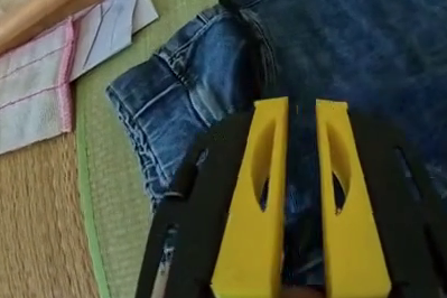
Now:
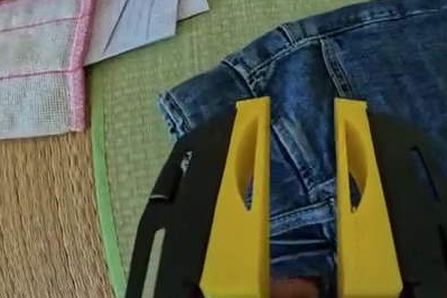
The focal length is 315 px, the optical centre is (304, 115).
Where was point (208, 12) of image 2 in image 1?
[158, 19]
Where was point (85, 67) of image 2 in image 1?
[71, 82]
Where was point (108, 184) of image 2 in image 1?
[88, 169]
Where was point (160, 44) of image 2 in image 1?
[123, 53]
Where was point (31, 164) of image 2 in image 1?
[37, 164]
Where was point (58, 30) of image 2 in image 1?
[52, 59]
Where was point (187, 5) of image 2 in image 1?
[140, 17]
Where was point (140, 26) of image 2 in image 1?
[107, 42]
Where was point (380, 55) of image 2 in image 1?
[300, 13]
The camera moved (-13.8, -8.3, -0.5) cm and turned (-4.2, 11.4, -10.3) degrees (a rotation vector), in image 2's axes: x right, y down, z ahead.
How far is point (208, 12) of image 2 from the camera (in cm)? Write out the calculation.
Match in image 1: (158, 19)
Lens distortion: too large to triangulate
Depth ≈ 35.5 cm
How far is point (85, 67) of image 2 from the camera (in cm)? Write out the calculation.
Match in image 1: (71, 82)
Lens distortion: too large to triangulate
Depth ≈ 31.2 cm
